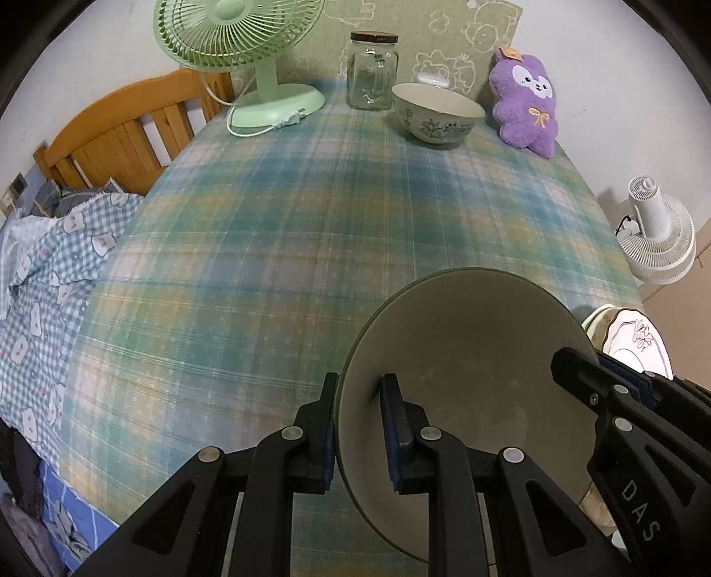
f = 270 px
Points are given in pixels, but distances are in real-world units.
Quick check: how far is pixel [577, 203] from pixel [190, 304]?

51.4 cm

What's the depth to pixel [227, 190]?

25.7 cm

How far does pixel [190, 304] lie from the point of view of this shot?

19.7 cm

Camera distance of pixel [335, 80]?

39.8 cm

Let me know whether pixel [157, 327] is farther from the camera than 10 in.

nope

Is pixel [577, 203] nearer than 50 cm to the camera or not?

yep

